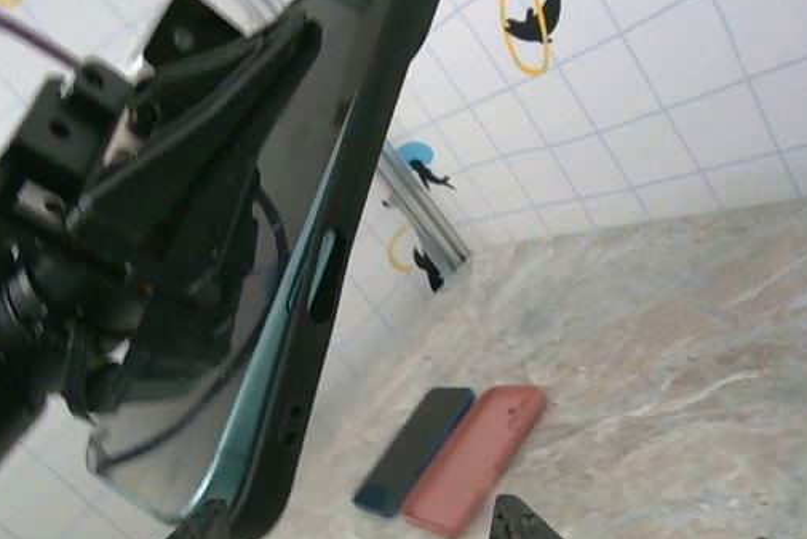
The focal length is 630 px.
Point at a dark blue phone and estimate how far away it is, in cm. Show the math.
Position in the image: (414, 448)
Endpoints: (370, 512), (457, 387)
Size in pixels = sqrt((457 - 370)**2 + (512 - 387)**2) = 152 px
Actual size ~ 14.7 cm
Depth = focal length * actual size / size in pixels = 630 * 14.7 / 152 = 60.9 cm
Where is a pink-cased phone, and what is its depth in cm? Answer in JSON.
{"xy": [478, 458], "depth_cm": 52.0}
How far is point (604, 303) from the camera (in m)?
0.585
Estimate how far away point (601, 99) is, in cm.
60.5
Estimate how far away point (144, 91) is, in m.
0.205
